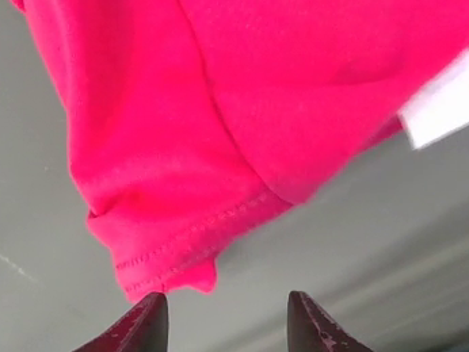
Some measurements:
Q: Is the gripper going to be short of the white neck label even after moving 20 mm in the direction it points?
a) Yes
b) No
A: a
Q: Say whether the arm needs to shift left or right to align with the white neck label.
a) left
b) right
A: b
